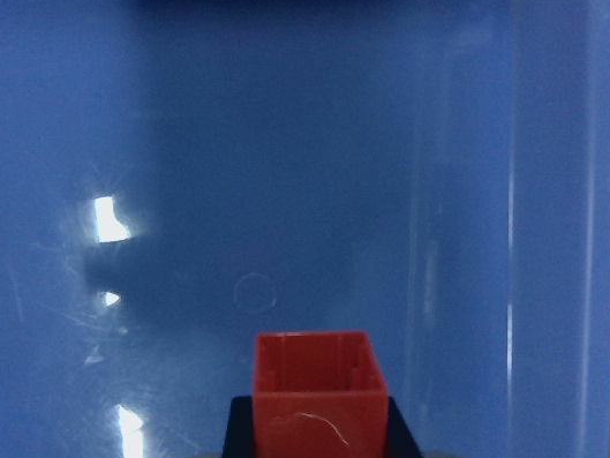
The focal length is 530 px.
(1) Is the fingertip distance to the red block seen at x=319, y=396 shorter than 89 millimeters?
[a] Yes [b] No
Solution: a
